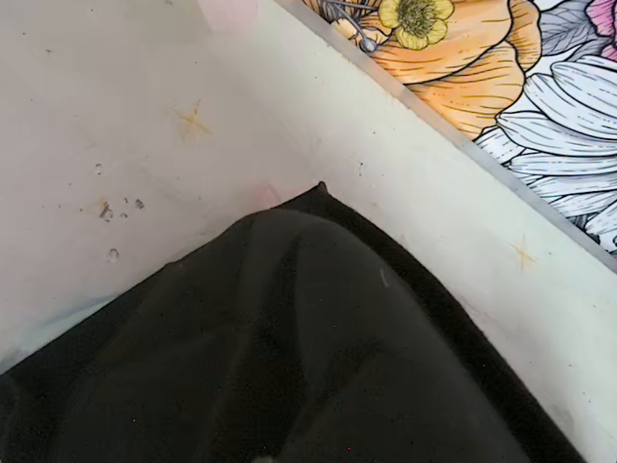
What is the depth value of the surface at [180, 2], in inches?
Around 14.0in

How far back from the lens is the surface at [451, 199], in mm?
Around 477mm

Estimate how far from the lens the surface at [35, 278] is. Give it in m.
Around 0.274m

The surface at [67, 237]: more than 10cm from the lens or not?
Yes

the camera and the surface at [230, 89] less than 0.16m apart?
No

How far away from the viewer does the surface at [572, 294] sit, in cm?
Around 55.1cm

